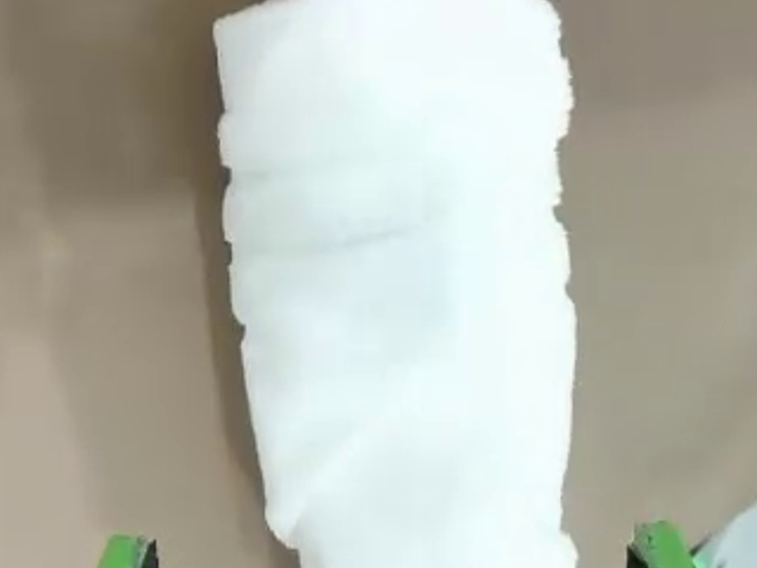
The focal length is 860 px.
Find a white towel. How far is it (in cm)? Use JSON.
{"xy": [396, 330], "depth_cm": 19.5}
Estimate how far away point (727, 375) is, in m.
0.397
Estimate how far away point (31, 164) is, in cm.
20.1
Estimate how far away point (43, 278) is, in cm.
20.9
